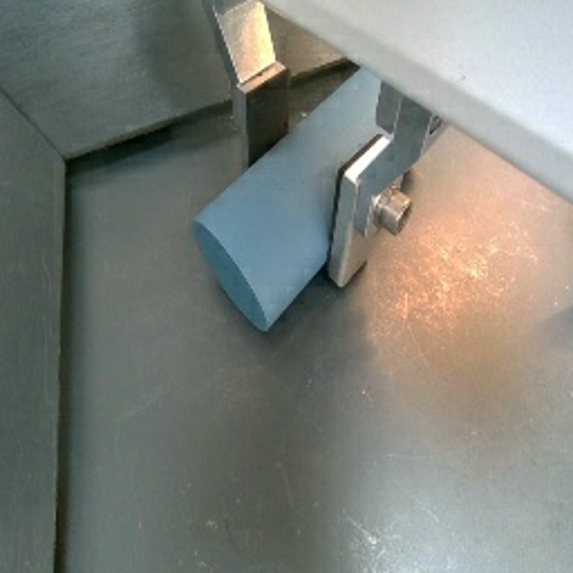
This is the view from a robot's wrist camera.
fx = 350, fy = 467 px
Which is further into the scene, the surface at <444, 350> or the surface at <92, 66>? surface at <92, 66>
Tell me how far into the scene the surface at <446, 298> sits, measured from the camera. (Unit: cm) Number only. 13.6
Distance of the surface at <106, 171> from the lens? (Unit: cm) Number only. 18.1
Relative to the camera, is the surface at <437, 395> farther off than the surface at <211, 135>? No
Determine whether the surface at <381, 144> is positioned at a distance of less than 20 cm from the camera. Yes
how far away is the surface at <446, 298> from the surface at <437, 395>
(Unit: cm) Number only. 3.1
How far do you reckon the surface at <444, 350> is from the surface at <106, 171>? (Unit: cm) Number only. 17.2
